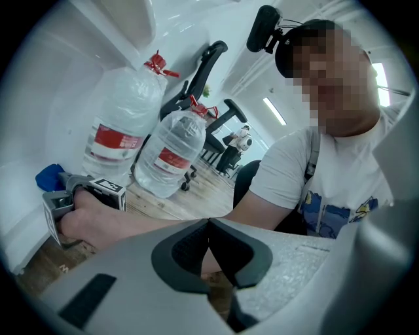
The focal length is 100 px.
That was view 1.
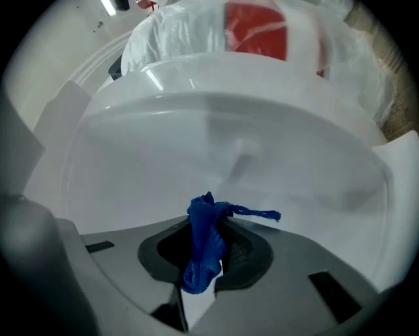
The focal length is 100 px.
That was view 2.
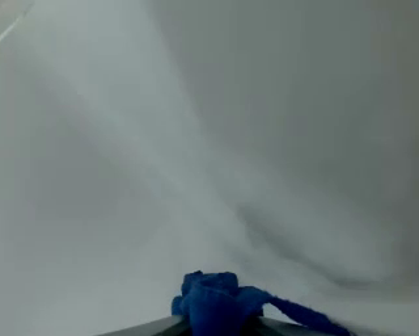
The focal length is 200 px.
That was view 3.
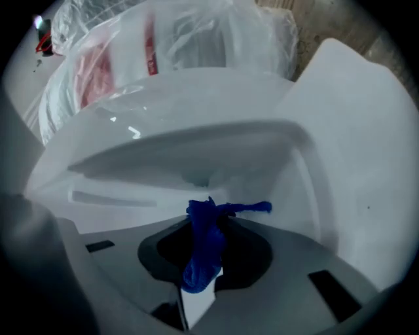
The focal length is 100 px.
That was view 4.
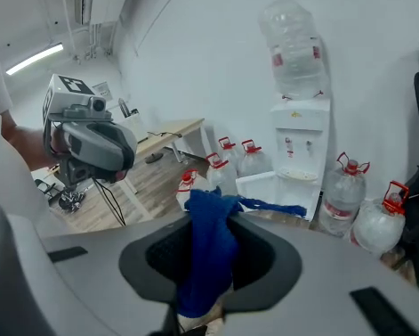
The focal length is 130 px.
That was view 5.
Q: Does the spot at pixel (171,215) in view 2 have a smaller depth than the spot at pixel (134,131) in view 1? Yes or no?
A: Yes.
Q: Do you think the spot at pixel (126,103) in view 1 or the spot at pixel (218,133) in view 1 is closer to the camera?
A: The spot at pixel (126,103) in view 1.
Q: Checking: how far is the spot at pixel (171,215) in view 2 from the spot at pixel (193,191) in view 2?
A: 65 millimetres.
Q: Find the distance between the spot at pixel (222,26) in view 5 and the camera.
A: 714 millimetres.
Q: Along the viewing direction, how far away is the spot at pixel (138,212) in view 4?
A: 153 millimetres.
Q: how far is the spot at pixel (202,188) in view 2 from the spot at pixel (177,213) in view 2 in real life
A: 67 millimetres.
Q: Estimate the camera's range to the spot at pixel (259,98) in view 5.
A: 918 millimetres.
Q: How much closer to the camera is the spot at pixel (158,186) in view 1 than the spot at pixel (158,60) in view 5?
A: 1026 millimetres.
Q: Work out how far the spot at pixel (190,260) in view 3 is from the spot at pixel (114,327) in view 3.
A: 86 millimetres.
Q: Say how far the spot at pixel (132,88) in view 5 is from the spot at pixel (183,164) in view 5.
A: 2462 millimetres.
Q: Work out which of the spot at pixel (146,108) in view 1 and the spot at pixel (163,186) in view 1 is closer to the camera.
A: The spot at pixel (146,108) in view 1.
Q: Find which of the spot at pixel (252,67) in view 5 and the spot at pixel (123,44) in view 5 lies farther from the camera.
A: The spot at pixel (123,44) in view 5.
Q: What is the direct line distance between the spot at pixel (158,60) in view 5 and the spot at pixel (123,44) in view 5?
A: 1784 millimetres.
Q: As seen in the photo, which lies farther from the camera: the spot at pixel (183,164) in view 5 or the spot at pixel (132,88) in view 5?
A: The spot at pixel (132,88) in view 5.
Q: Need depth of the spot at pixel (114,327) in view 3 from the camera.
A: 119 millimetres.
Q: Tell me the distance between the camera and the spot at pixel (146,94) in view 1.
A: 218 millimetres.
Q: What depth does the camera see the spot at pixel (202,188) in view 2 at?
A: 182 millimetres.
